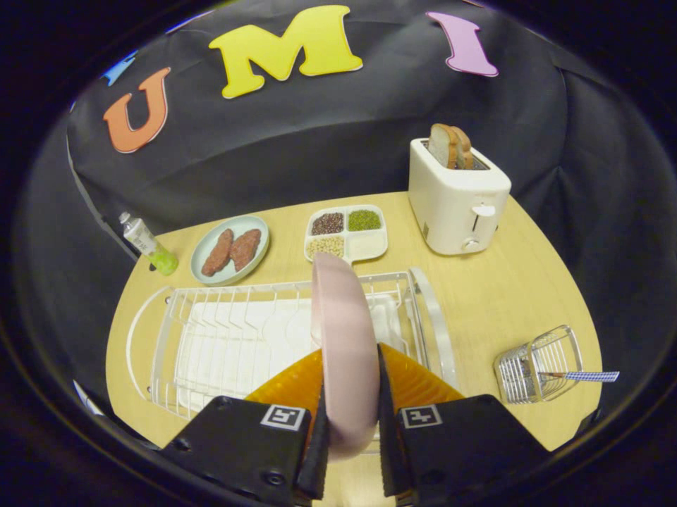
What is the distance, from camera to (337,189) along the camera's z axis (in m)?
0.61

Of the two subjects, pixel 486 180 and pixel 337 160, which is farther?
pixel 337 160

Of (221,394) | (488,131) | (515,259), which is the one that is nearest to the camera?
(221,394)

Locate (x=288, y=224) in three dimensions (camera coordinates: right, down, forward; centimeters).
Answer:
(-11.9, -8.0, 53.0)

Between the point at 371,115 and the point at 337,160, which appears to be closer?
the point at 371,115

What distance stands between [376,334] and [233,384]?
0.796 ft

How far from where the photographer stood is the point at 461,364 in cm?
23.9

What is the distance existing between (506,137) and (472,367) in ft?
2.29

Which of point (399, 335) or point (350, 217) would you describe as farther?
point (350, 217)

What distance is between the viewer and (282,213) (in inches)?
22.56

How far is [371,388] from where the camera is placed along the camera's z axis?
86 mm

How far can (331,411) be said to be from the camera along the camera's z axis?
71 mm

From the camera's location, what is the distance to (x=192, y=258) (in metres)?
0.46

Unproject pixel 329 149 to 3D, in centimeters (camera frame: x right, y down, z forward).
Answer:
(-2.7, -30.2, 52.0)

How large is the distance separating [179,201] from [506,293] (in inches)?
35.27

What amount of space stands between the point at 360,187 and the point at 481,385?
1.941ft

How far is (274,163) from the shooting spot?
539 mm

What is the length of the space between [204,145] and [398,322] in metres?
0.66

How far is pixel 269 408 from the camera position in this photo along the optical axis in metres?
0.06

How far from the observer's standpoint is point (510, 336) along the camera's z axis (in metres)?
0.24

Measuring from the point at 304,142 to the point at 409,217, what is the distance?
333 mm

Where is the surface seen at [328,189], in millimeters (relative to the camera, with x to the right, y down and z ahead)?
(-30, -204, 612)

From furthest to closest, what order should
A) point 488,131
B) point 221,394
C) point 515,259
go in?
point 488,131, point 515,259, point 221,394
